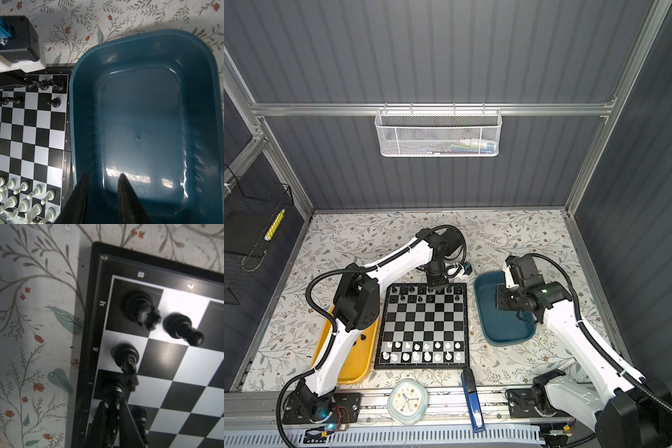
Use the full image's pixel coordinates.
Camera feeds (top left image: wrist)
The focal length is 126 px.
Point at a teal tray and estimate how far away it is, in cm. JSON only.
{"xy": [144, 116], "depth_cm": 19.9}
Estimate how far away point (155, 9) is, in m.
0.199
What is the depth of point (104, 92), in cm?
21.8
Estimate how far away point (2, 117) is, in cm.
26.9
